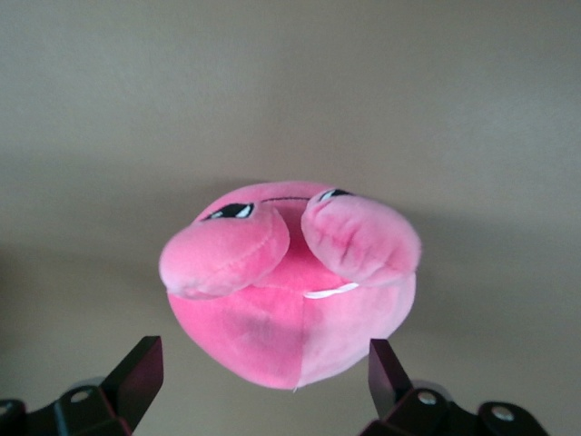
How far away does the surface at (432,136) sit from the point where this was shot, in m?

That's 0.311 metres.

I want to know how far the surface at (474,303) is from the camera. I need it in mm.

344 millimetres or so.

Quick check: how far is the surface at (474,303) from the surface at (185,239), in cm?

About 30.7 centimetres, straight-line.

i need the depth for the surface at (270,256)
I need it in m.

It's about 0.147 metres away.

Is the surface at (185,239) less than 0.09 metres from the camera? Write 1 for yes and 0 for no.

0

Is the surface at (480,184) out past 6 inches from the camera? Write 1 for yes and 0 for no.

1

